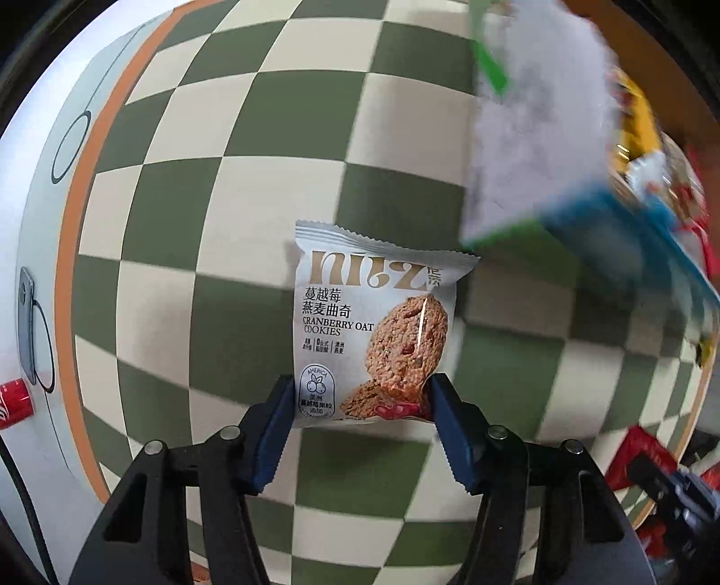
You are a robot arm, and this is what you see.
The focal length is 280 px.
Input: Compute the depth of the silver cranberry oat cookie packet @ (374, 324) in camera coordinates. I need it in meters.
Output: 0.102 meters
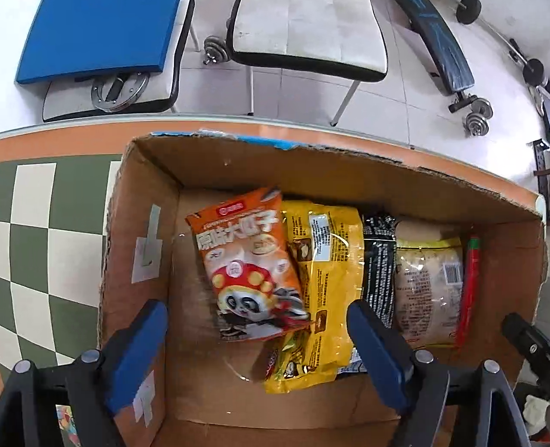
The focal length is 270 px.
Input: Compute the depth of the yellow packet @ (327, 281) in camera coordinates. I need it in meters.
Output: 0.188 meters
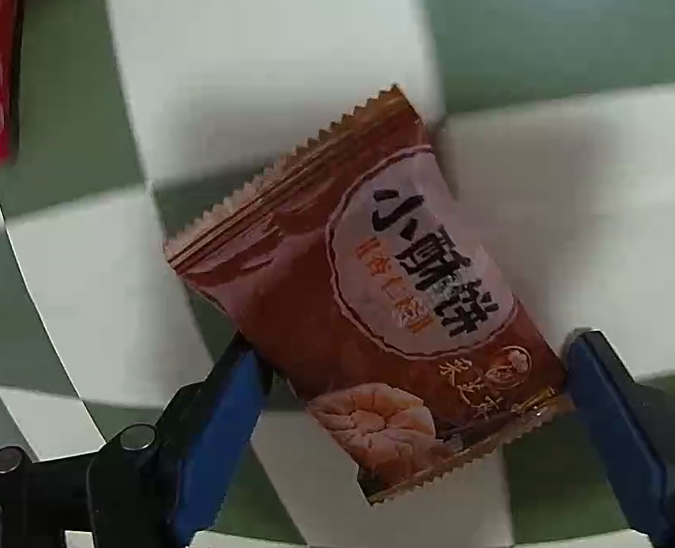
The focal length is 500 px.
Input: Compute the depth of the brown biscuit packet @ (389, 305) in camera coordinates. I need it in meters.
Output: 0.107 meters
